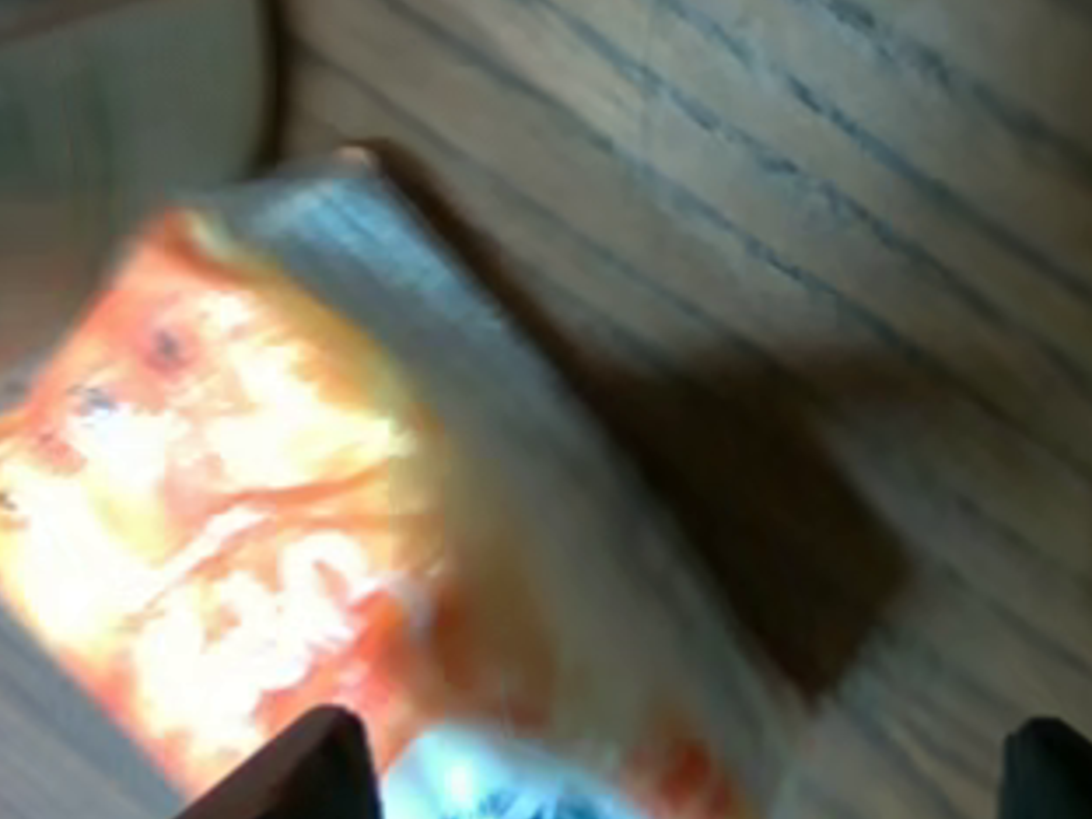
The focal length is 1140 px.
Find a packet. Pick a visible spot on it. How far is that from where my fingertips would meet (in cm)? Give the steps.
Where the fingertips would meet: at (712, 772), depth ≈ 9.5 cm
Packet: at (299, 505), depth ≈ 9.4 cm
Ahead = object depth - fingertip depth = 9.4 - 9.5 = -0.1 cm
Right of the fingertips ≈ -3.4 cm
Down from the fingertips ≈ -2.2 cm
Distance = √(ahead² + right² + down²) = √((-0.1)² + (-3.4)² + (-2.2)²) = 4.1 cm
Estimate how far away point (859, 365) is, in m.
0.107
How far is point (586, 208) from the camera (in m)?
0.109
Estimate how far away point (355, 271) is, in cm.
9.9
